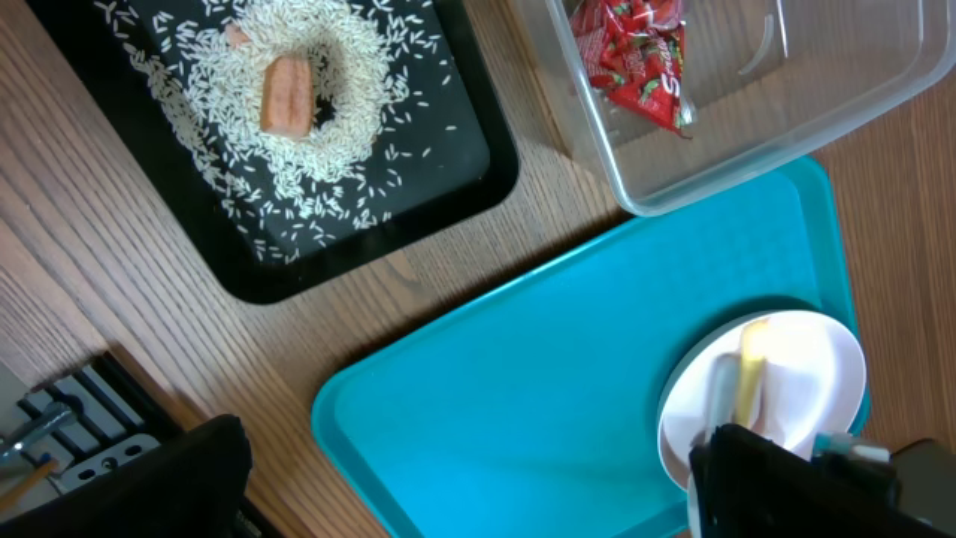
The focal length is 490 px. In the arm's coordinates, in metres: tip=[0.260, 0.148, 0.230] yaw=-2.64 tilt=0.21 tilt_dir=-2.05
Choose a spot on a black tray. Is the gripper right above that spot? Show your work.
Black tray: pixel (442, 201)
Spot straight below the gripper: (416, 201)
Offset right in the image ≈ 0.016 m
Offset up in the image ≈ 0.000 m
Image right, in the arm's axes = (cos(yaw), sin(yaw)) = (cos(-2.64), sin(-2.64)) = (-0.877, -0.481)
Image up, in the arm's axes = (-sin(yaw), cos(yaw)) = (0.481, -0.877)
Move = offset right · image right + offset up · image up = 0.016 · (-0.877, -0.481) + 0.000 · (0.481, -0.877) = (-0.014, -0.008) m
Target = tip + move = (0.260, 0.148) + (-0.014, -0.008) = (0.246, 0.140) m
Length of the move = √((-0.014)² + (-0.008)²) = 0.016 m
Lined up (within 0.02 m)? 0.016 < 0.02, so yes
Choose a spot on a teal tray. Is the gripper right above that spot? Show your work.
Teal tray: pixel (483, 428)
Spot straight below the gripper: (416, 201)
Offset right in the image ≈ 0.046 m
Offset up in the image ≈ -0.183 m
Image right, in the arm's axes = (cos(yaw), sin(yaw)) = (cos(-2.64), sin(-2.64)) = (-0.877, -0.481)
Image up, in the arm's axes = (-sin(yaw), cos(yaw)) = (0.481, -0.877)
Move = offset right · image right + offset up · image up = 0.046 · (-0.877, -0.481) + (-0.183) · (0.481, -0.877) = (-0.128, 0.138) m
Target = tip + move = (0.260, 0.148) + (-0.128, 0.138) = (0.132, 0.286) m
Length of the move = √((-0.128)² + 0.138²) = 0.188 m
Lined up (within 0.02 m)? 0.188 ≥ 0.02, so no
